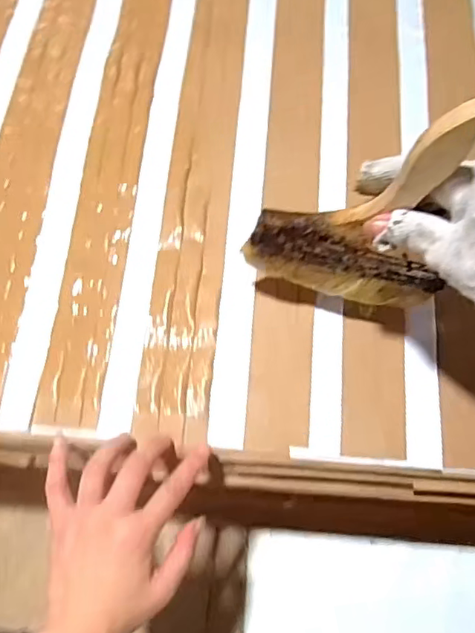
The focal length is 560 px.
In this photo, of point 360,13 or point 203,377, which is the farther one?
point 360,13

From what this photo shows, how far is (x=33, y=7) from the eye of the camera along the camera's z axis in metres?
0.631

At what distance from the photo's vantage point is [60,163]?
1.804ft

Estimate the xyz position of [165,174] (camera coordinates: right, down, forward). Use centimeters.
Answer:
(-7.0, -13.8, 54.8)

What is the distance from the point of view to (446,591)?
0.658 meters

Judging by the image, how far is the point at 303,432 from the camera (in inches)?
18.58

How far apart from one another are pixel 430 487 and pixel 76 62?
54.5cm

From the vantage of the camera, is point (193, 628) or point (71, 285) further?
point (193, 628)

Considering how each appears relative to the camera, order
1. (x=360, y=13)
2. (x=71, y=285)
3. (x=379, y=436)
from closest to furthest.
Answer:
1. (x=379, y=436)
2. (x=71, y=285)
3. (x=360, y=13)

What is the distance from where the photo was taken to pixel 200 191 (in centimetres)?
54.4

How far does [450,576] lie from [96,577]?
472mm

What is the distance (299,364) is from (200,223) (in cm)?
16.3

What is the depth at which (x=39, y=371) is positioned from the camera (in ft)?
1.592

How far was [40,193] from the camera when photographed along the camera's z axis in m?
0.541

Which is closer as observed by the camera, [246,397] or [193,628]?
[246,397]

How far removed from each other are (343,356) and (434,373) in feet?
0.262

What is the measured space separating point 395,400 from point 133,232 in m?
0.281

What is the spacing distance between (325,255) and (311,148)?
174mm

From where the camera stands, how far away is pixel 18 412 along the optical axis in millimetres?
470

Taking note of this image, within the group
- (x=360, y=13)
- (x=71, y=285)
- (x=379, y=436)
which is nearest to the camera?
(x=379, y=436)

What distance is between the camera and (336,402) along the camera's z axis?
47.8cm

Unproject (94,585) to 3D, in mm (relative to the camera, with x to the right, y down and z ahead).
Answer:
(-95, 179, 372)

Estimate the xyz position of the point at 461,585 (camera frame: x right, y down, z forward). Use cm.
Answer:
(26.3, 31.7, 65.7)
